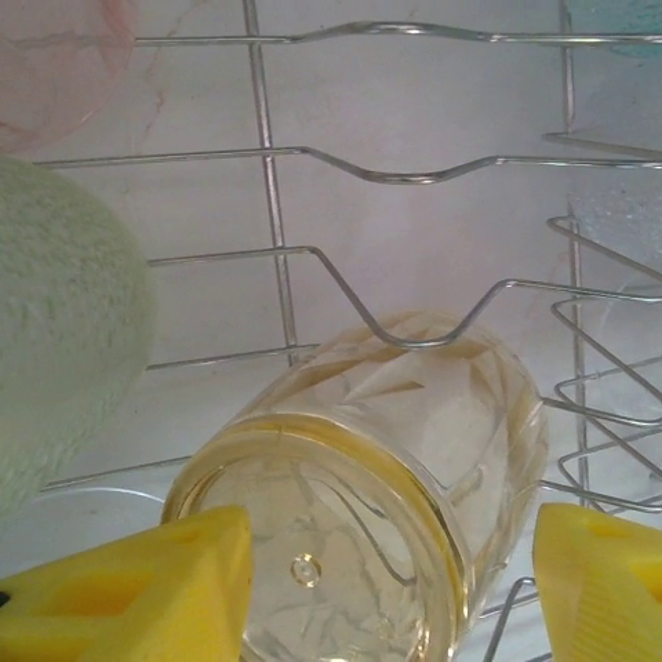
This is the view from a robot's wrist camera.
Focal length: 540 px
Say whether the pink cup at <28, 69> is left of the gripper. yes
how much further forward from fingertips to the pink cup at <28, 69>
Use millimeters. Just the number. 108
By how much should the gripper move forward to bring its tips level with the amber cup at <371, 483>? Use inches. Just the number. 0.3
